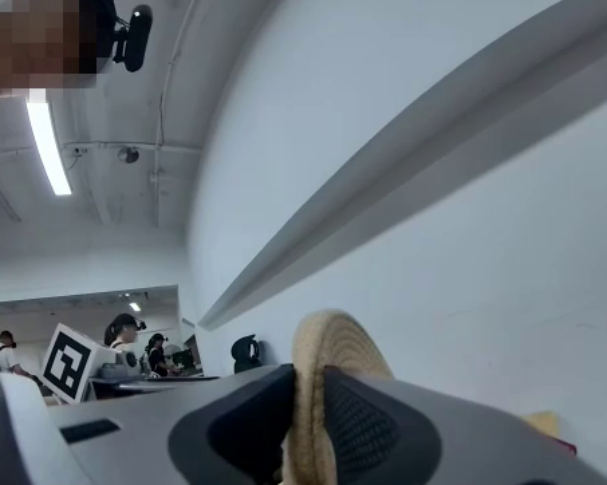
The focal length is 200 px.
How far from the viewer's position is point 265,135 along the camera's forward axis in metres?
0.87

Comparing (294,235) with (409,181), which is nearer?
(409,181)

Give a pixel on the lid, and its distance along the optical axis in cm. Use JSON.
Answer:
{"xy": [307, 428], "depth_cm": 8.7}

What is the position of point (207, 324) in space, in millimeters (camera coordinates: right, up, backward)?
(-1390, -1149, -2582)

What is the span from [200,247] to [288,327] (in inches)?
59.58

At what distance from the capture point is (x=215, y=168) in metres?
1.58

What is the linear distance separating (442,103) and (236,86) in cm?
148.2

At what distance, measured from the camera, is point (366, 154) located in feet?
1.63

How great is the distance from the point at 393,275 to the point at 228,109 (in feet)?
5.36

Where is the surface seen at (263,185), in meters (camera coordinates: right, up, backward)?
(-0.175, 0.251, -0.874)

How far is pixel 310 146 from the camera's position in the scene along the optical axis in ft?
2.05

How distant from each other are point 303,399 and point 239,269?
1.07m

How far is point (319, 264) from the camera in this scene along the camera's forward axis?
0.82 meters

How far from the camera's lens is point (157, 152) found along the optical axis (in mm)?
1840

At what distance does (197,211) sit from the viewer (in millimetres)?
2187

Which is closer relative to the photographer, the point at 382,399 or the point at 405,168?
the point at 382,399

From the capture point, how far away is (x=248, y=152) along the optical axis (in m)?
1.02
